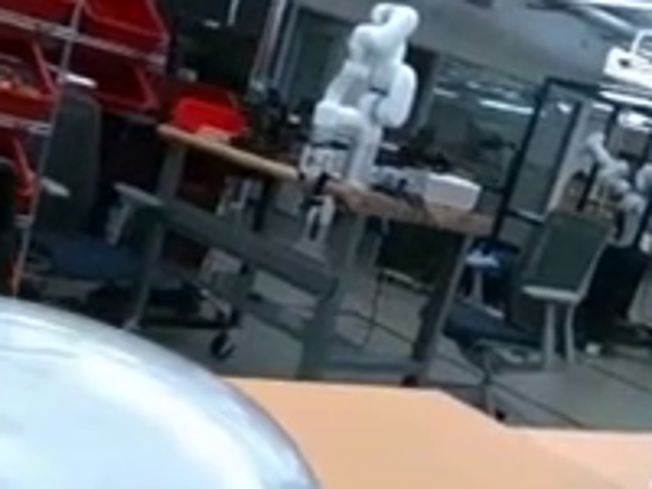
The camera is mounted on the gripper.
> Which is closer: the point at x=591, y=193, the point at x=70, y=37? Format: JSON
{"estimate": "point at x=70, y=37"}
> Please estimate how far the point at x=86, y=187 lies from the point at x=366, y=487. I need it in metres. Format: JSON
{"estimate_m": 2.81}
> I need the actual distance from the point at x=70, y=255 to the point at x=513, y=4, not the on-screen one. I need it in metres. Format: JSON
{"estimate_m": 3.21}
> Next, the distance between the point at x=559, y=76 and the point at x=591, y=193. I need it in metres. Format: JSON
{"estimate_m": 0.69}
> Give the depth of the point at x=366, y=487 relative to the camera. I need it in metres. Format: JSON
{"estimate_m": 1.06}
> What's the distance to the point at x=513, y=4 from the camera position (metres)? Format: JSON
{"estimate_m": 5.99}
